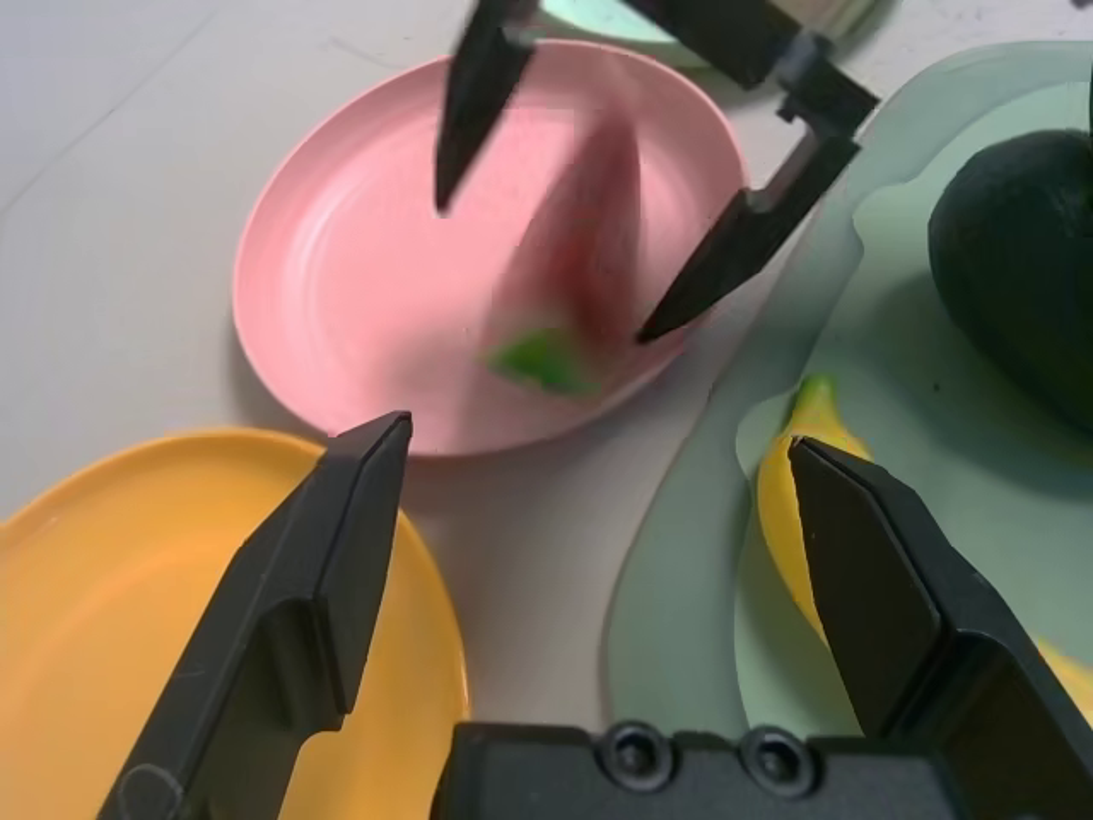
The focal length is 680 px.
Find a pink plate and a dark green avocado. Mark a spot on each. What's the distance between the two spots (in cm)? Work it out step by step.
Pink plate: pixel (362, 289), depth ~ 27.0 cm
Dark green avocado: pixel (1011, 221), depth ~ 17.6 cm
Difference across the image ~ 19.6 cm
Depth difference = 27.0 - 17.6 = 9.4 cm
Total distance = sqrt(difference across the image**2 + depth difference**2) = sqrt(19.6**2 + 9.4**2) = 21.7 cm
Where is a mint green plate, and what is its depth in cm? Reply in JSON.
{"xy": [711, 648], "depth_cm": 18.6}
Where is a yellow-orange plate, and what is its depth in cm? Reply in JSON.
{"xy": [115, 559], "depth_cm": 23.3}
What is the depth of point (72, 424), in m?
0.273
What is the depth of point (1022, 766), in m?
0.070
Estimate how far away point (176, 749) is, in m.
0.061
